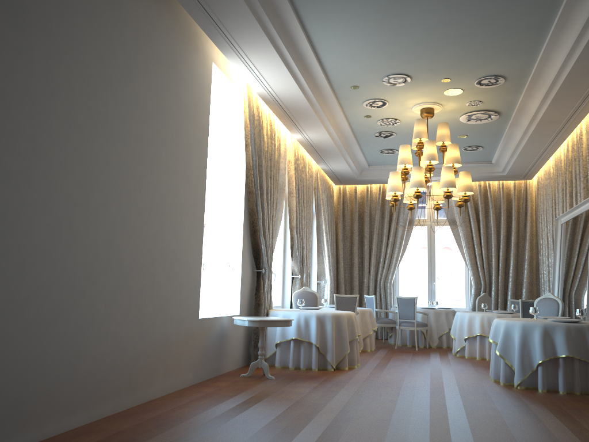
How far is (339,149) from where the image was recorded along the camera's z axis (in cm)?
1060

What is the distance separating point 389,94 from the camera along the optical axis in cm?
824

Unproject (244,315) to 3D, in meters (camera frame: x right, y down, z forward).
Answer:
(-0.76, 1.43, 7.68)

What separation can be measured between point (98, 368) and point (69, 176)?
5.34 ft

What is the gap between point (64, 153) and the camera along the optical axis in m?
3.93

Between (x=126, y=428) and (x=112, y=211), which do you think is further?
(x=112, y=211)

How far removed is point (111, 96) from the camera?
4523 millimetres

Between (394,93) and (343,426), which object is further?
(394,93)

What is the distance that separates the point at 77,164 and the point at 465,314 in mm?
7858

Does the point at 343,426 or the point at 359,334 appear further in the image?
the point at 359,334

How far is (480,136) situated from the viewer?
1024 cm

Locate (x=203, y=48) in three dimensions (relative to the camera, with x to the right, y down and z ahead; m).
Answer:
(-1.14, -2.17, 6.39)

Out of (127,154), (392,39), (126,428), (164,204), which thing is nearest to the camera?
(126,428)

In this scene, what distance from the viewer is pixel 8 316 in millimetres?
3399

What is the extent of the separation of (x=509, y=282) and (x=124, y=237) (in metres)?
10.4

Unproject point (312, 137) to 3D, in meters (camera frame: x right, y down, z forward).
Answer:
(0.35, -1.60, 9.74)

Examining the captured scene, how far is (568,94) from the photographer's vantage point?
7358 millimetres

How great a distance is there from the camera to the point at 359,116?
9.28 m

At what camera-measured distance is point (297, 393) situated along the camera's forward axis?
5.65 metres

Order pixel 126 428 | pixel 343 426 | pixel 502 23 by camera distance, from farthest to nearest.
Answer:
pixel 502 23 > pixel 343 426 > pixel 126 428

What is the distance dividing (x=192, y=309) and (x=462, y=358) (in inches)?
224

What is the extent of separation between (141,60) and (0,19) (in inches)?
67.2

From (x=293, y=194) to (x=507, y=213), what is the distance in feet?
20.2
